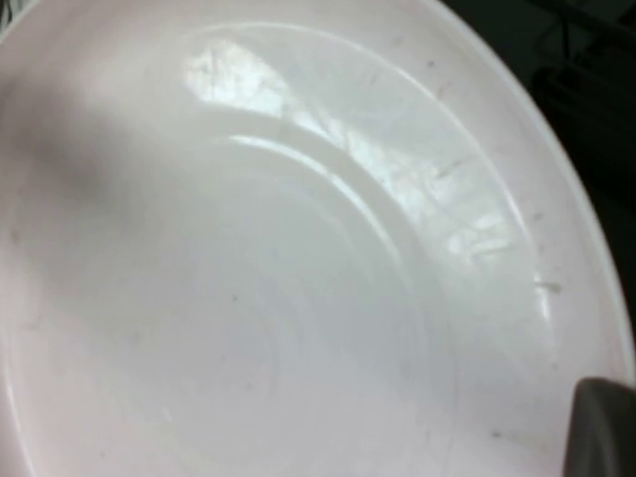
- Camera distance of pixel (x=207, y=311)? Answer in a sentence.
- I'd estimate 0.177 m.
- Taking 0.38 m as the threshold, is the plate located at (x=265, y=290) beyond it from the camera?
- No
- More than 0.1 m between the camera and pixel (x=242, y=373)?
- Yes
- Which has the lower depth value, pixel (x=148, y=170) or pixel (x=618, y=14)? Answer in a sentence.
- Pixel (x=148, y=170) is nearer the lens.
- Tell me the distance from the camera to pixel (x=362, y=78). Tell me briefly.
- Roughly 0.155 m.
